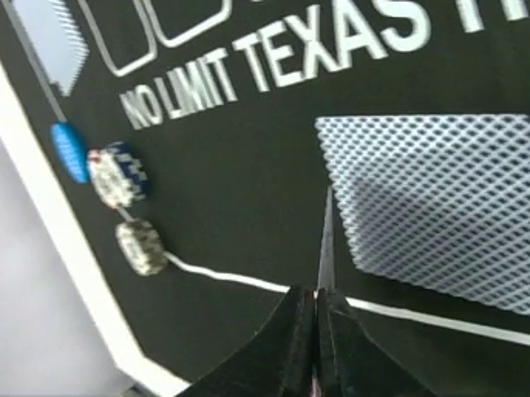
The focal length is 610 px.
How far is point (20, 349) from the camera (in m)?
0.76
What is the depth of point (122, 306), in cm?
59.9
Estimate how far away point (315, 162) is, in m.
0.23
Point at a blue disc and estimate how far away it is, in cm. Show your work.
Pixel: (68, 142)
Endpoints: (57, 122), (86, 180)
Span in pixels = √((86 - 57)² + (180 - 122)²) = 65 px
True span ≈ 4.9 cm
Distance = focal length × true span / span in pixels = 610 × 4.9 / 65 = 46.0 cm
